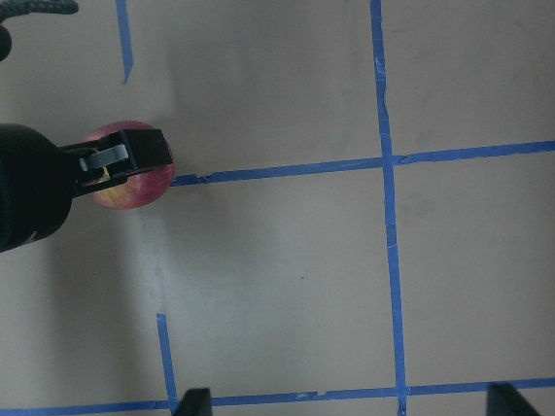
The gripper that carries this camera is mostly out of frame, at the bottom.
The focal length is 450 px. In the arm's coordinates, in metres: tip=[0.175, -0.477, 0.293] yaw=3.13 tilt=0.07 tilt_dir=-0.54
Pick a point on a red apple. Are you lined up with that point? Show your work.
Red apple: pixel (143, 189)
Spot straight below the gripper: (343, 266)
Error right in the picture ≈ -0.172 m
Error up in the picture ≈ 0.082 m
Picture right, in the arm's axes = (cos(yaw), sin(yaw)) = (cos(3.13), sin(3.13)) = (-1.000, 0.012)
Picture up, in the arm's axes = (-sin(yaw), cos(yaw)) = (-0.012, -1.000)
Move = error right × picture right + error up × picture up = -0.172 × (-1.000, 0.012) + 0.082 × (-0.012, -1.000) = (0.171, -0.084) m
Target = tip + move = (0.175, -0.477) + (0.171, -0.084) = (0.346, -0.561) m
Distance to move = √(0.171² + (-0.084)²) = 0.191 m
Lined up (within 0.02 m)? 0.191 ≥ 0.02, so no
